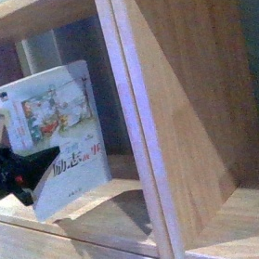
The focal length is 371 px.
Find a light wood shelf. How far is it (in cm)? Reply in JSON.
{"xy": [167, 170], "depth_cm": 40.7}
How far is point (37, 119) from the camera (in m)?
0.481
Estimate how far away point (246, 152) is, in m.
0.572
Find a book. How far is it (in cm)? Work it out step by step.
Location: (55, 137)
Edges: (37, 73), (81, 194)
Apparent size = √((81 − 37)² + (194 − 73)²) = 129 px
Physical size ≈ 18.1 cm
Depth = focal length × physical size / apparent size = 371 × 18.1 / 129 = 52.1 cm
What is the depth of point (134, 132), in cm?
40.9
